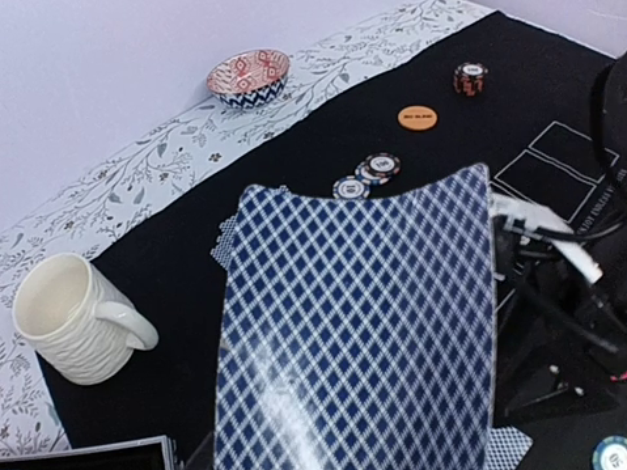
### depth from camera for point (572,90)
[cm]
Around 53.0 cm.

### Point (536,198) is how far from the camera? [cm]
Somewhere near 42.3 cm.

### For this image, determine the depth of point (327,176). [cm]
Depth: 48.9 cm.

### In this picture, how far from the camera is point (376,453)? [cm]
Approximately 7.1 cm.

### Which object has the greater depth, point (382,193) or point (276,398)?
Point (382,193).

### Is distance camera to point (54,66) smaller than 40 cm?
no

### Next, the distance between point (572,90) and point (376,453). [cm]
It's about 62.6 cm.

